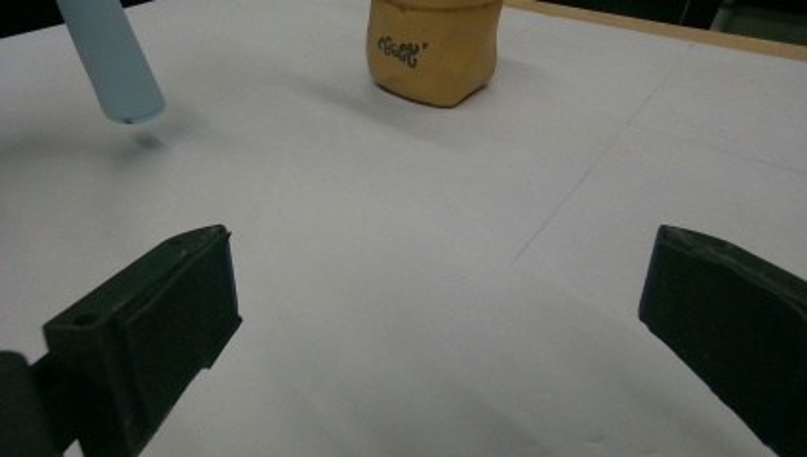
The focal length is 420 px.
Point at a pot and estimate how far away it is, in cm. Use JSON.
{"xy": [433, 48], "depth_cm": 23.3}
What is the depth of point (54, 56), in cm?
34.6
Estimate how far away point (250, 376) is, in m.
0.136
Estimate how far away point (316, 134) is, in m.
0.243
